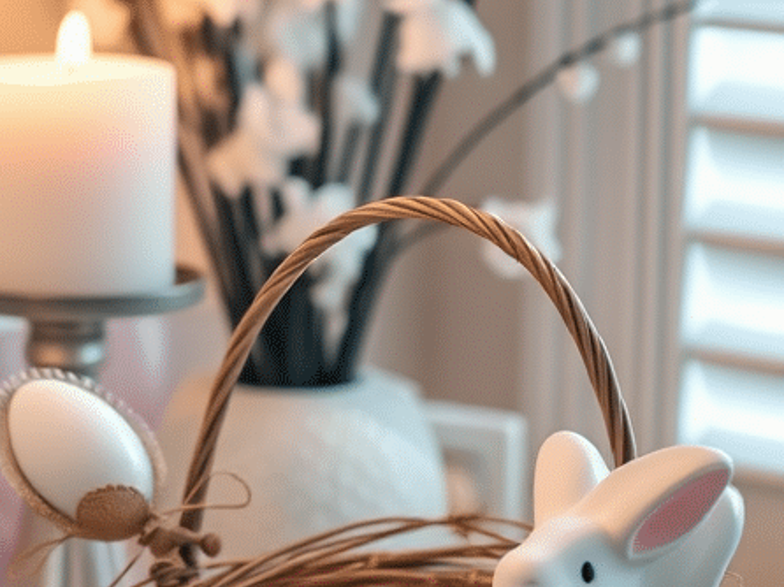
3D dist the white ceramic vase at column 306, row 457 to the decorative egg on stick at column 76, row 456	0.27 m
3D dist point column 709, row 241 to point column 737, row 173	0.03 m
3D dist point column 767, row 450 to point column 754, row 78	0.17 m
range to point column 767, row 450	1.86 m
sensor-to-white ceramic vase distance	1.69 m
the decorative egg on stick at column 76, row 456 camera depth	1.44 m
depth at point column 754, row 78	1.86 m
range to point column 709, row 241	1.86 m
